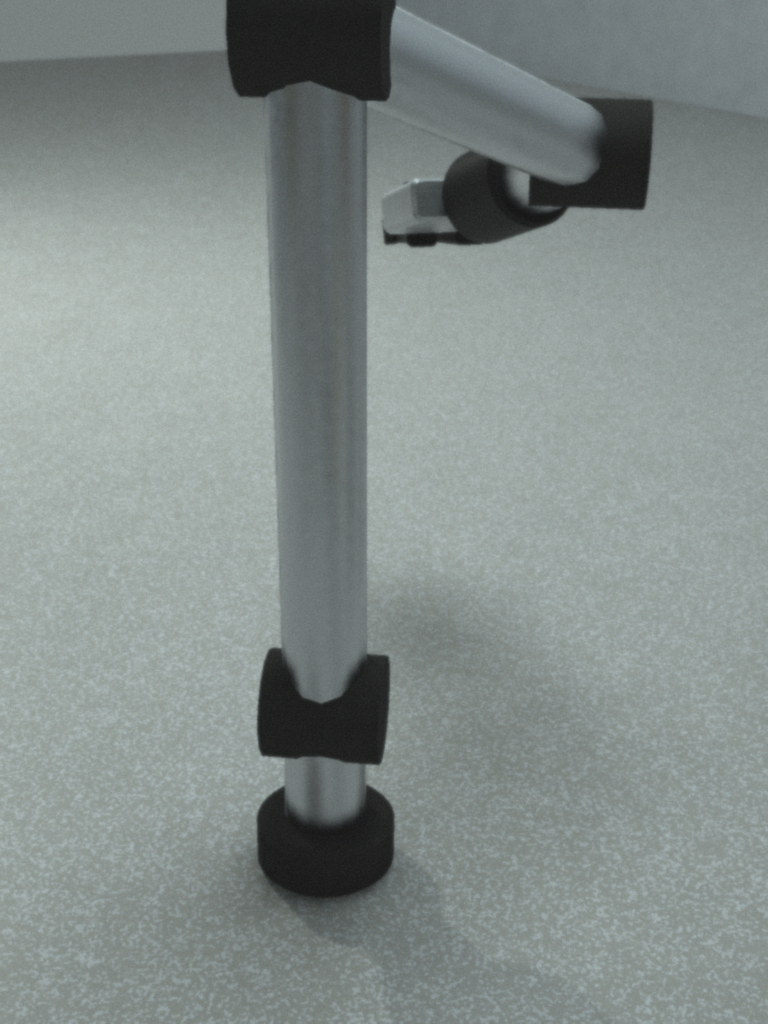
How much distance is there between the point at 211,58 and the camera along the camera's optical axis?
4867mm

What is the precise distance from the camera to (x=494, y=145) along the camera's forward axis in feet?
2.542

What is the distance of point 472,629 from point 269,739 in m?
0.373

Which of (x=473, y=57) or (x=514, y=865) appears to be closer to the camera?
(x=473, y=57)

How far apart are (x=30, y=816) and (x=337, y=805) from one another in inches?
8.59

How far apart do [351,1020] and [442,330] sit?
1298 mm

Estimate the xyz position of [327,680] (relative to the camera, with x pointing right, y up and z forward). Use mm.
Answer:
(-32, -96, 814)

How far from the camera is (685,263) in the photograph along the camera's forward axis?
7.615 ft

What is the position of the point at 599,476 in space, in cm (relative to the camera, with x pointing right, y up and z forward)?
(22.2, 3.7, 148.1)

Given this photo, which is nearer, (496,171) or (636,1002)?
(636,1002)

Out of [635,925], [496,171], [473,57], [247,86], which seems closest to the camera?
[247,86]

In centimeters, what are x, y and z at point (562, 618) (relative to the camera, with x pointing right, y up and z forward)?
(14.8, -8.9, 119.3)

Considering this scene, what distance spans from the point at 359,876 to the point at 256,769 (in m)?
0.152

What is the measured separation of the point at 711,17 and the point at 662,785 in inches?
132.50

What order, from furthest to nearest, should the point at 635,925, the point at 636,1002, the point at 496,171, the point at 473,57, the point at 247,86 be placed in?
the point at 496,171, the point at 635,925, the point at 636,1002, the point at 473,57, the point at 247,86

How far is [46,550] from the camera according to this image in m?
1.299

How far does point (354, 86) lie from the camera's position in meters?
0.657

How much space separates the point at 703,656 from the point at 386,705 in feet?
1.224

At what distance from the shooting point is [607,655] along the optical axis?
3.730 feet

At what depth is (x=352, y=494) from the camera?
0.765 metres

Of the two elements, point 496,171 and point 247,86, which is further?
point 496,171

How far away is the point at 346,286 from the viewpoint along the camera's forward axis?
709 millimetres

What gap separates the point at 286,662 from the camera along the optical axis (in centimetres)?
82.3
